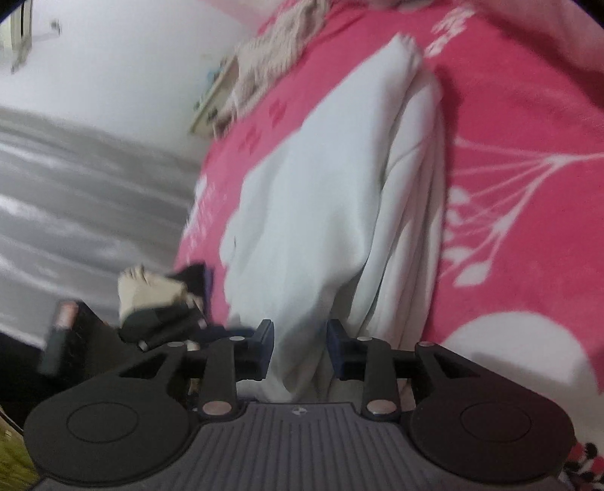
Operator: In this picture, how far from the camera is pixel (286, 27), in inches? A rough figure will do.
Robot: 19 in from the camera.
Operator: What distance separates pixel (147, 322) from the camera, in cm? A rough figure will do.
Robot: 24 cm or so.
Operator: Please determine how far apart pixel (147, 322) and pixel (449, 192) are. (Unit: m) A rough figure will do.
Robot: I get 0.28 m.
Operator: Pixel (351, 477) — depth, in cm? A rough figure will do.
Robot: 4 cm.
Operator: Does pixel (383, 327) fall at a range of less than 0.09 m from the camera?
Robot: No
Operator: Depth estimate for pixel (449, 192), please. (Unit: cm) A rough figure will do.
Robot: Pixel (449, 192) sits about 17 cm away.
